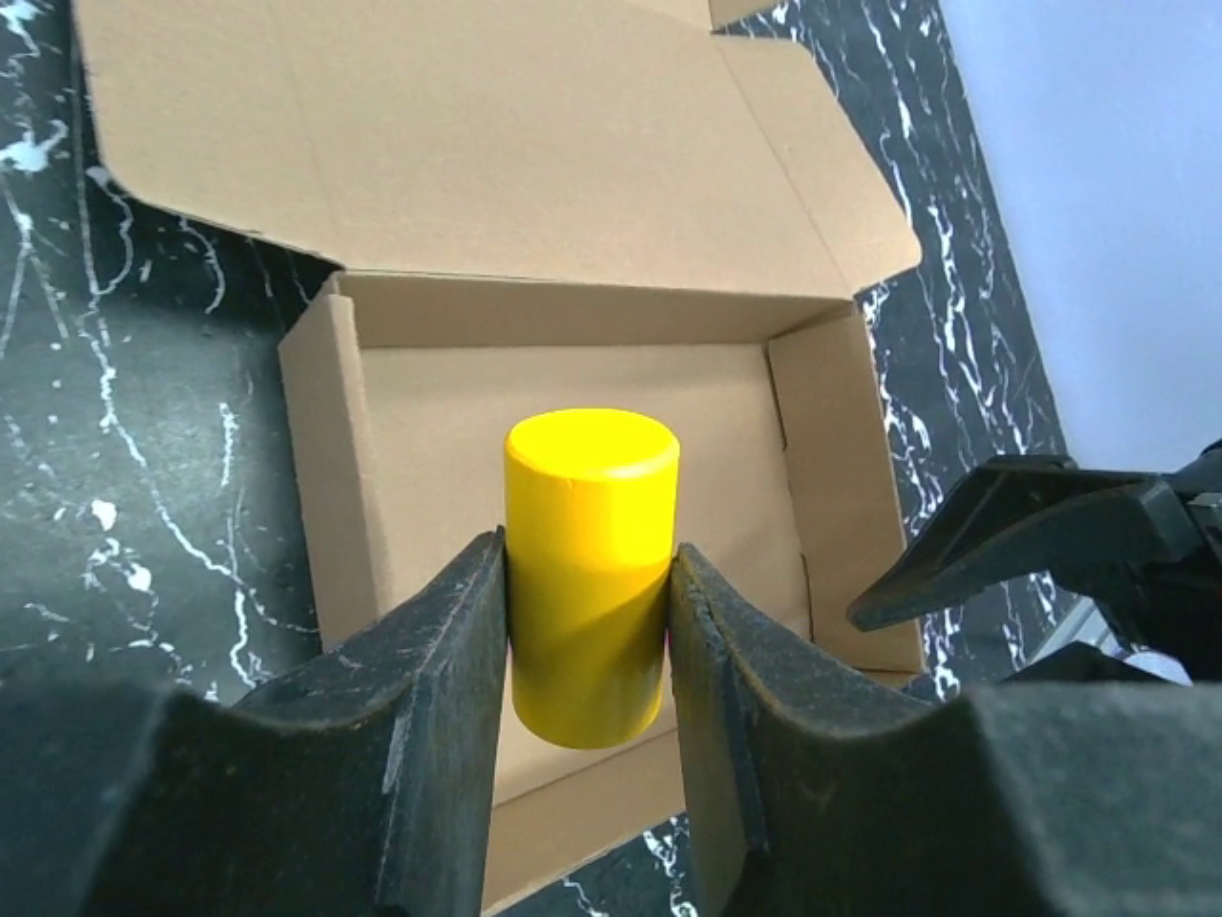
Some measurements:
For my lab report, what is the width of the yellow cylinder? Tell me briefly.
The yellow cylinder: about 1.1 in.

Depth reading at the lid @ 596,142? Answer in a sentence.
The depth is 12.1 in.

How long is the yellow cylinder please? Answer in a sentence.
I'd guess 2.4 in.

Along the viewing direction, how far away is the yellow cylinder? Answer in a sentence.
The depth is 4.5 in.

